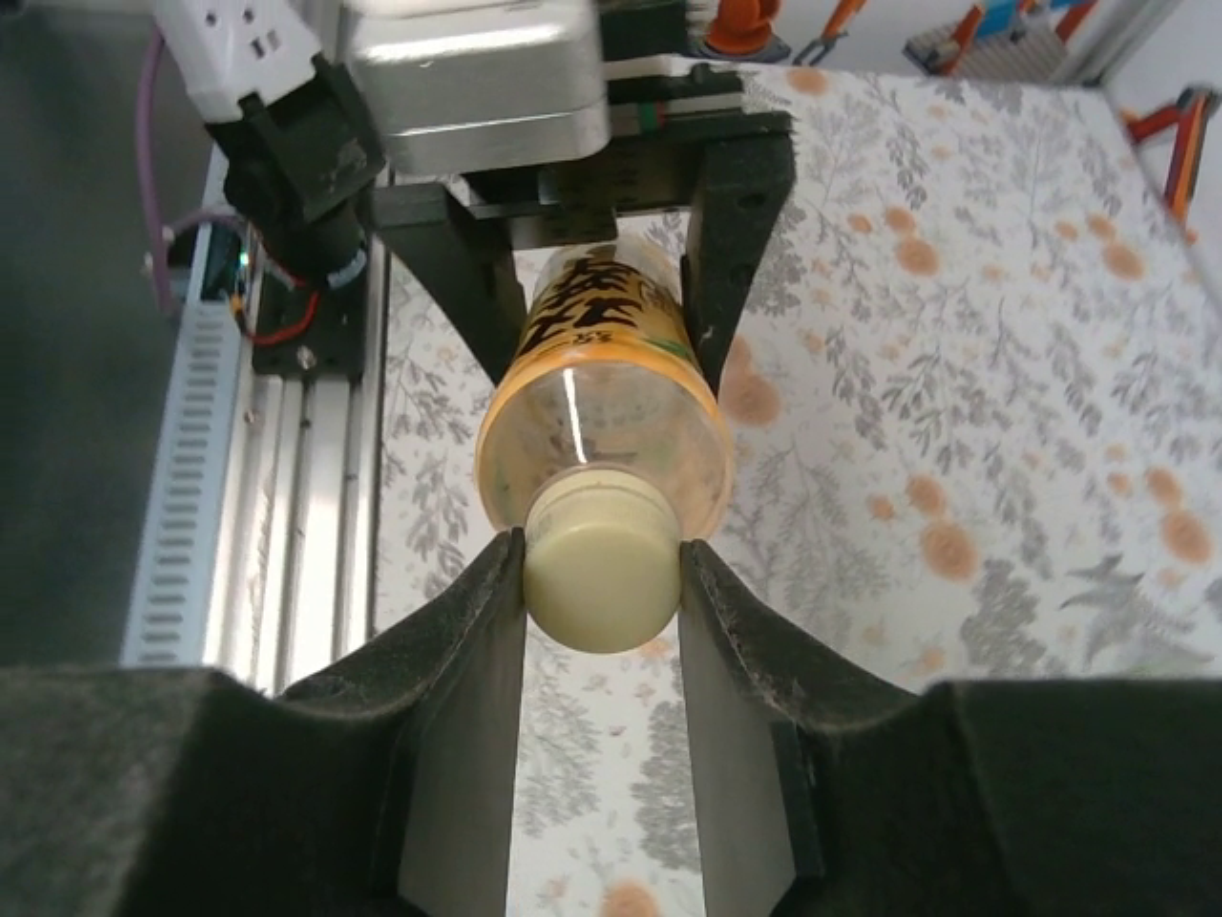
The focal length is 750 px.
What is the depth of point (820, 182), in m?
0.65
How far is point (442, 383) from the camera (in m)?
0.51
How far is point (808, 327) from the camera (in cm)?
58.0
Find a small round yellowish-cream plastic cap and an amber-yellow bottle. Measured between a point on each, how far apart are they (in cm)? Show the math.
Small round yellowish-cream plastic cap: at (600, 591), depth ≈ 14.0 cm
Amber-yellow bottle: at (604, 449), depth ≈ 16.3 cm
Gap across the image ≈ 2.6 cm
Depth gap = 16.3 − 14.0 = 2.3 cm
Total distance = √(gap across the image² + depth gap²) = √(2.6² + 2.3²) = 3.5 cm
